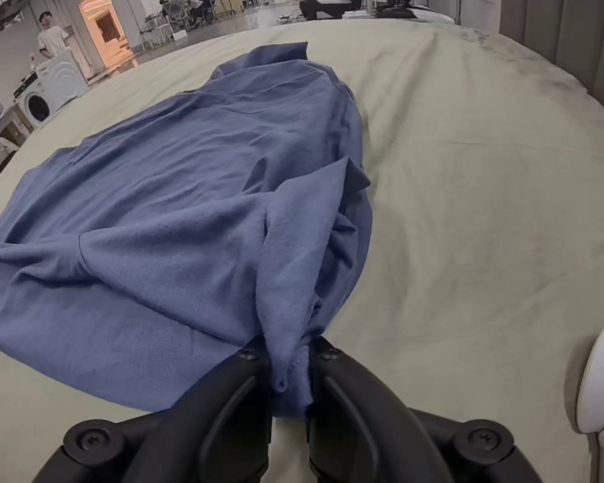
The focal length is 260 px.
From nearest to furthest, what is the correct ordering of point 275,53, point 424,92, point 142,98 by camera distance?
point 424,92, point 275,53, point 142,98

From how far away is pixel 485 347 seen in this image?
0.335 ft

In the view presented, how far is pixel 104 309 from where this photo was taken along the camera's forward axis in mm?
122

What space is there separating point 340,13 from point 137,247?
12.953 feet

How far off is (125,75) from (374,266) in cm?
99.8

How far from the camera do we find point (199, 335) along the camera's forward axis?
0.112 m

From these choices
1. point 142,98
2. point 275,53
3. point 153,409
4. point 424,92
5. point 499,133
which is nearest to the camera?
point 153,409

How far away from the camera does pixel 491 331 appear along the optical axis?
10.5cm

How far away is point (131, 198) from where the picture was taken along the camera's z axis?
0.184m

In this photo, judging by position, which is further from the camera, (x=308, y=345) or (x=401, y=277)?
(x=401, y=277)

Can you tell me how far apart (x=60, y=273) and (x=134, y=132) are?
20.7cm

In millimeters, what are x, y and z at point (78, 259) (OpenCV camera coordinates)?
(-149, 14, 127)

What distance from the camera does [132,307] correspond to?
121 mm

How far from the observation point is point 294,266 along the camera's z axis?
10.5 cm

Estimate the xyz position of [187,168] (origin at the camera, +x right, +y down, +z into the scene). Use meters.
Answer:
(-0.096, -0.061, 0.196)

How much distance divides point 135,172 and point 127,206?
0.162 ft

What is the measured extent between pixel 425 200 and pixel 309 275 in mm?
103

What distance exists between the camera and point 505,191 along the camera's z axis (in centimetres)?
15.3

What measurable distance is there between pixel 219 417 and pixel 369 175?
167 millimetres

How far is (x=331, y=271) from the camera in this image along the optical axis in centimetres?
12.2

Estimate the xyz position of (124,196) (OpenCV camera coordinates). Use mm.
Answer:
(-153, -38, 185)

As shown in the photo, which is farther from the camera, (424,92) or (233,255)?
(424,92)

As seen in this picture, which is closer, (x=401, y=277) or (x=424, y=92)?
(x=401, y=277)
